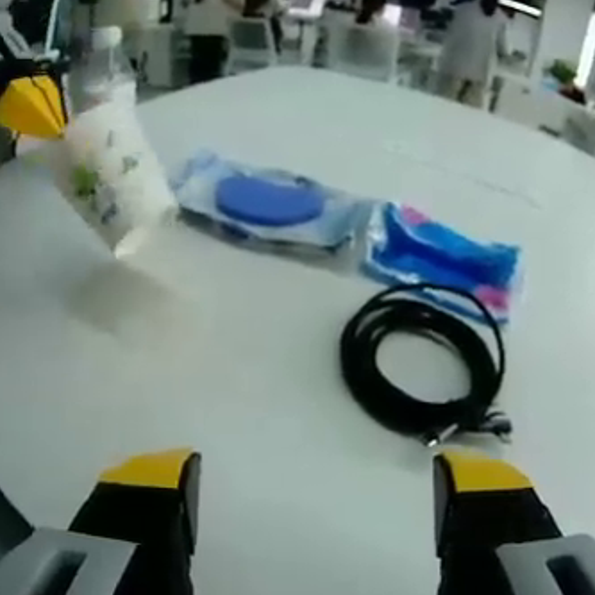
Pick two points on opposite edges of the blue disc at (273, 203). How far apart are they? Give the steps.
Physical span ≈ 10.1 cm
Edge pixels: (217, 195), (321, 210)
Span in pixels = √((321 − 217)² + (210 − 195)²) = 105 px
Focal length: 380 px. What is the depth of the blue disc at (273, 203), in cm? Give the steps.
Distance from the camera = focal length × physical span ÷ span in pixels = 380 × 10.1 ÷ 105 = 36.6 cm
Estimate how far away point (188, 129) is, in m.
0.535
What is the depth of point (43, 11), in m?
0.353
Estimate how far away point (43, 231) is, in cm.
30.9
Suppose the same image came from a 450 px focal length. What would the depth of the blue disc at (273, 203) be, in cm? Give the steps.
Distance from the camera = focal length × physical span ÷ span in pixels = 450 × 10.1 ÷ 105 = 43.3 cm
